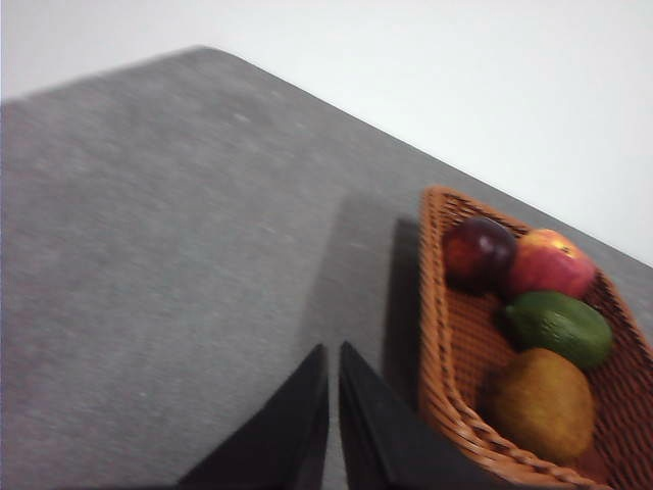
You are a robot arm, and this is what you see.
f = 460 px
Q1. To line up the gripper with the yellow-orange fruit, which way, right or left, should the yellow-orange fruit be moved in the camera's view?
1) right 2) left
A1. 2

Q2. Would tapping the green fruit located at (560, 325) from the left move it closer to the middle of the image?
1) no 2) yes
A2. 1

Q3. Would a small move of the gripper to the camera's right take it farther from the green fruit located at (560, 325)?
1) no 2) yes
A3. 1

